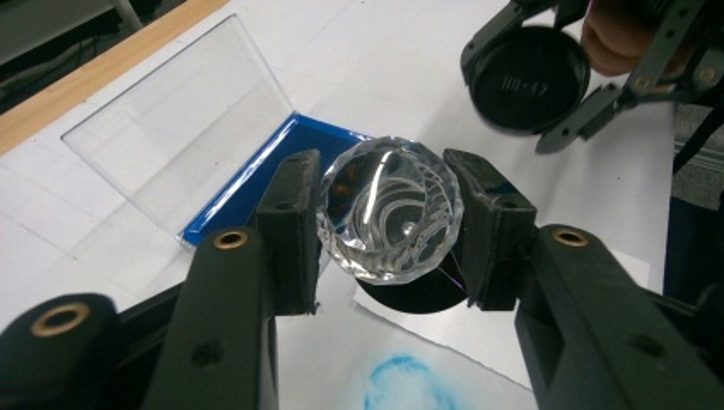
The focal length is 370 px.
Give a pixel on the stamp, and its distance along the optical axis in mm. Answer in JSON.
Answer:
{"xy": [526, 77], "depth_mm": 173}

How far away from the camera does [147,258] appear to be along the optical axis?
249 millimetres

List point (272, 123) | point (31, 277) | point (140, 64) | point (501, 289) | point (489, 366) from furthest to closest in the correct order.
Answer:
point (140, 64) → point (272, 123) → point (31, 277) → point (489, 366) → point (501, 289)

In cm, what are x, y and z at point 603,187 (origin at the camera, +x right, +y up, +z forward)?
(17.0, 1.3, 26.0)

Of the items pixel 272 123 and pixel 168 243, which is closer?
pixel 168 243

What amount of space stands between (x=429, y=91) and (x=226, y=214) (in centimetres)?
20.7

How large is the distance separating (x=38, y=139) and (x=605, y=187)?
1.551 feet

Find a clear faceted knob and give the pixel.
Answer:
(390,209)

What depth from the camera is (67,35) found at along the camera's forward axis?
1451mm

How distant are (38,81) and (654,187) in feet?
6.61

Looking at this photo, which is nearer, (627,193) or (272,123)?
(627,193)

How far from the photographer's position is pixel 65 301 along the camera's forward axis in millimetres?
60

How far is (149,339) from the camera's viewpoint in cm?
6.7

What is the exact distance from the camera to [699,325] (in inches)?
2.52

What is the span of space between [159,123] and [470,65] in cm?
19.6

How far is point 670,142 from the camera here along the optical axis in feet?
0.92

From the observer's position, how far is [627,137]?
286mm

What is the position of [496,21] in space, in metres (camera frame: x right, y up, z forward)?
(0.068, 0.094, 0.188)

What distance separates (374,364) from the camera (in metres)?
0.20
